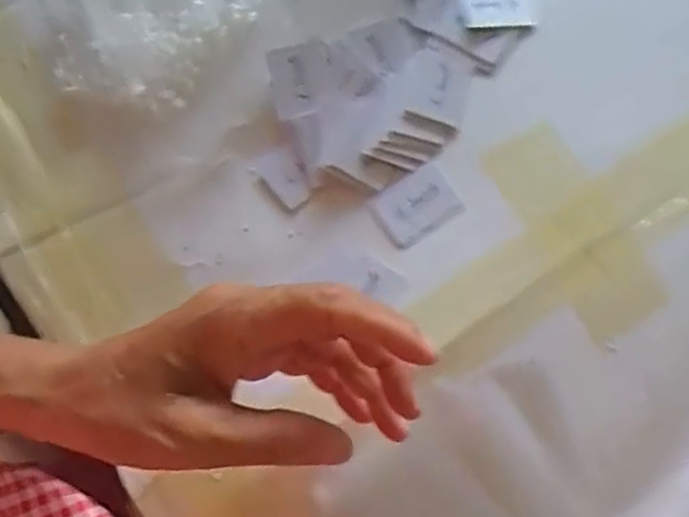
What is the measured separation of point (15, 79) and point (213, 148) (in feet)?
0.435

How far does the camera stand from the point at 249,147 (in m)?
0.412

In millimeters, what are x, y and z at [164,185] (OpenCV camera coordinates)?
(-97, -40, 413)

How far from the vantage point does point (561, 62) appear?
422mm

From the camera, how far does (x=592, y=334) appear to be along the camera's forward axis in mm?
367

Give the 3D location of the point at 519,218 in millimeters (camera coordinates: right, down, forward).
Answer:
(91, -21, 384)

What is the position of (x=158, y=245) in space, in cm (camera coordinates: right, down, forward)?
(-10.0, -0.7, 40.9)

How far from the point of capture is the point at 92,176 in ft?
1.379

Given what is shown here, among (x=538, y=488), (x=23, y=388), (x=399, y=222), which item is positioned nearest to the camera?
(x=23, y=388)

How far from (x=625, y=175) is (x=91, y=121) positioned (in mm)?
294

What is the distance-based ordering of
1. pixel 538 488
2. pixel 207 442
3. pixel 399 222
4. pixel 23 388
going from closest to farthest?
pixel 207 442, pixel 23 388, pixel 538 488, pixel 399 222

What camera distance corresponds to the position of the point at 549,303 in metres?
0.371

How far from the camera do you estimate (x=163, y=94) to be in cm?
40.8

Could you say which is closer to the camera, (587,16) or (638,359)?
(638,359)

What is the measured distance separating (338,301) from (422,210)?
0.131 meters

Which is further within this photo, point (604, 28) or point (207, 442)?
point (604, 28)

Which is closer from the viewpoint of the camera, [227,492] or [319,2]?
[227,492]

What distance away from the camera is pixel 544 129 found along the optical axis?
39.3 centimetres

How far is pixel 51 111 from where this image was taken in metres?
0.438

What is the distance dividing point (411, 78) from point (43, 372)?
0.236m

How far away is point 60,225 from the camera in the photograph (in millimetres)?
414

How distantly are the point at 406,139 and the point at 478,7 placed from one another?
3.66 inches

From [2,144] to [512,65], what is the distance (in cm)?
30.4
